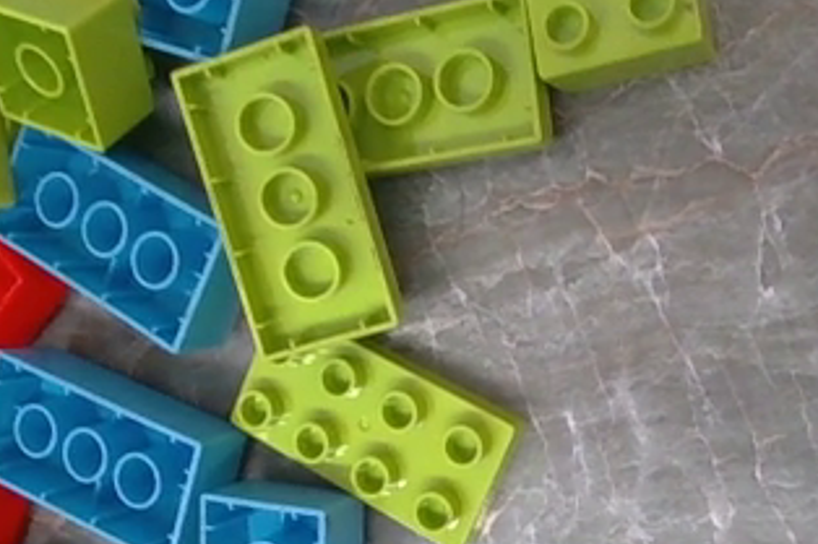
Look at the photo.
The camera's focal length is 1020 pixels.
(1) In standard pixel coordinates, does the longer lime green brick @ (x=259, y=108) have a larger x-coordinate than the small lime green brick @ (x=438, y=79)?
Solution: no
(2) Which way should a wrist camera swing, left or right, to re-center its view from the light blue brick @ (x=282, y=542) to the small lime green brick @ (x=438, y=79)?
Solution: right
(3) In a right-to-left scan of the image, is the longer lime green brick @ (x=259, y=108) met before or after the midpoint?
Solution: after
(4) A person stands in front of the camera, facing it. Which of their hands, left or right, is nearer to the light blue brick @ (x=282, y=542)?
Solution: right
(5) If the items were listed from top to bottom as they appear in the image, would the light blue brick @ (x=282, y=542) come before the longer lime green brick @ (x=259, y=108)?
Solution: no
